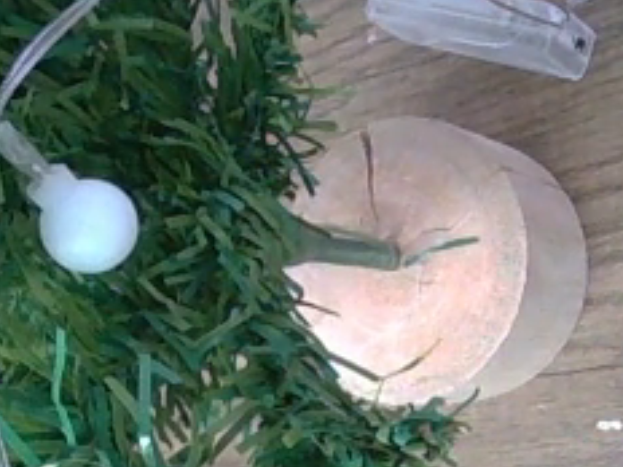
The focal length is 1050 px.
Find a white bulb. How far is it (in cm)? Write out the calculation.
Location: (87, 213)
Edge pixels: (41, 178), (123, 260)
Size in the image = sqrt((123 - 41)^2 + (260 - 178)^2) = 116 px
Real size ≈ 1.8 cm
Depth = focal length * real size / size in the image = 1050 * 1.8 / 116 = 16.3 cm
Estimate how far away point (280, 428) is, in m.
0.168
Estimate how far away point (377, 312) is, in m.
0.343
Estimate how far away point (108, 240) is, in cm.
17.0
